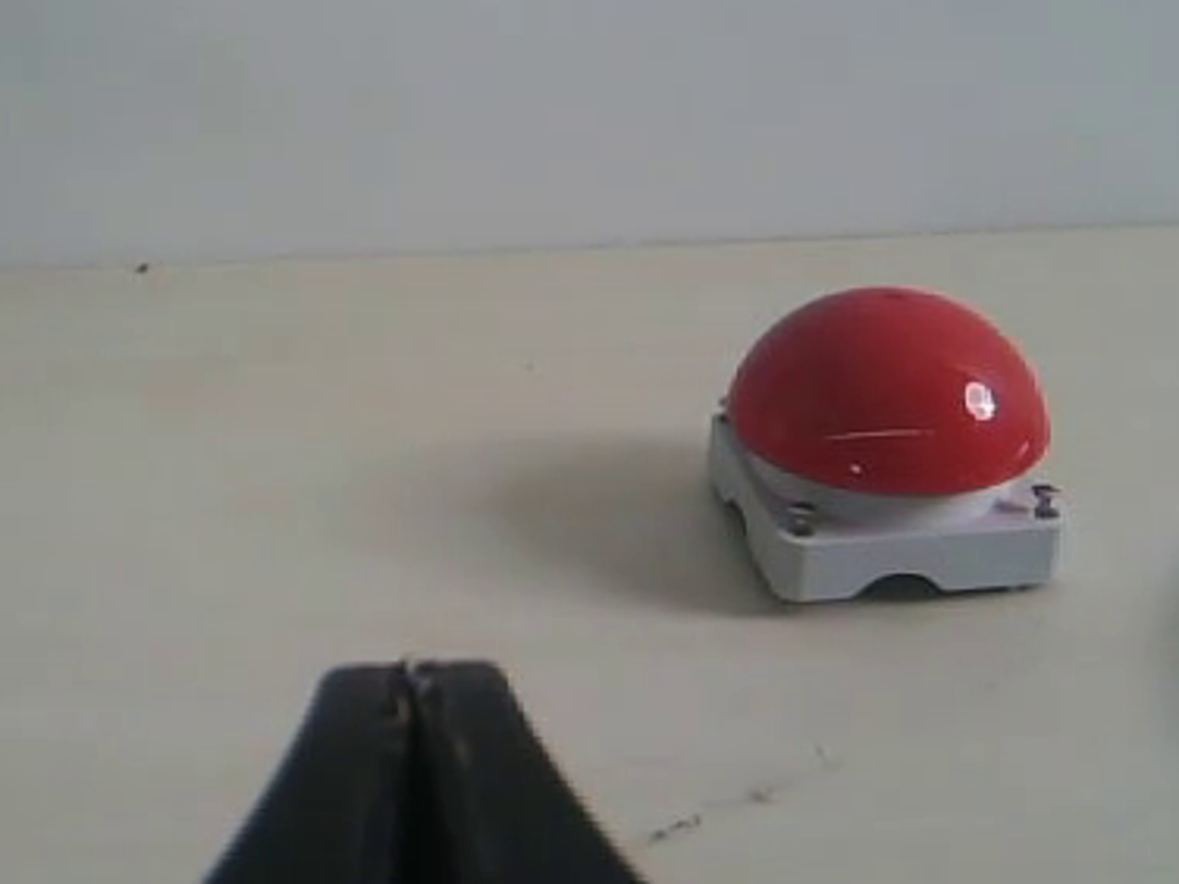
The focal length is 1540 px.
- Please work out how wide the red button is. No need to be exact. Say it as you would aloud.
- eighty-eight millimetres
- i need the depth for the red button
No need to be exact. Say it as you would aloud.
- four hundred forty-four millimetres
